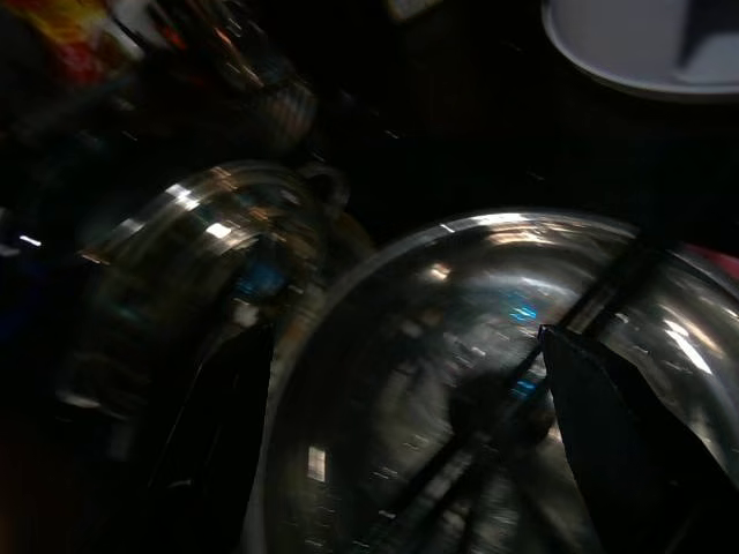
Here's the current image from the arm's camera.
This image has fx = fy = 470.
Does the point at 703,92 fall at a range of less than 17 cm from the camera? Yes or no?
no
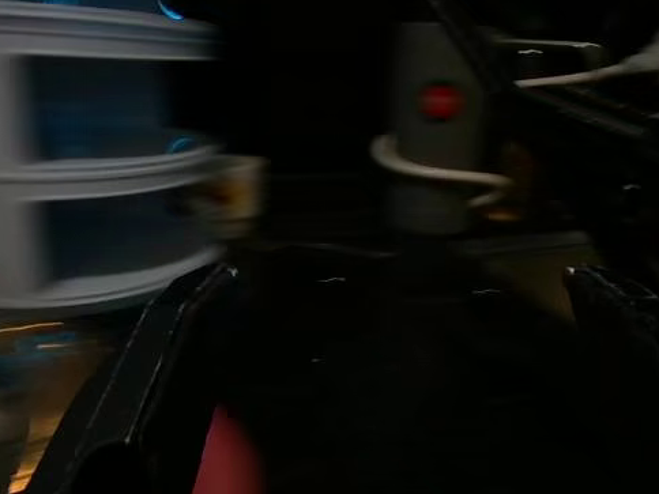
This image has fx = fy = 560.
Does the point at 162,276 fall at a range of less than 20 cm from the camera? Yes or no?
no
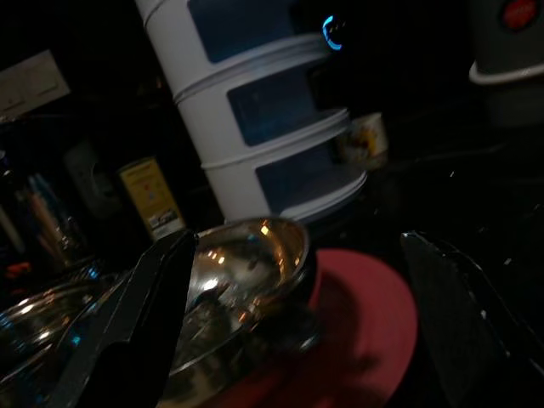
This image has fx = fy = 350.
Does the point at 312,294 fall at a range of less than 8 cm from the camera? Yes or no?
no
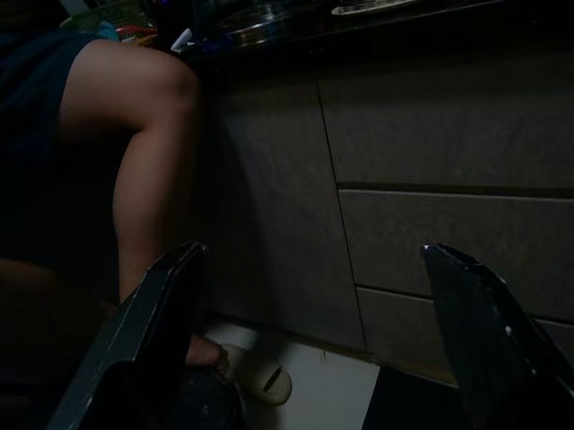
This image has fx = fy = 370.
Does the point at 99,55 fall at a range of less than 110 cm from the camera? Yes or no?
yes
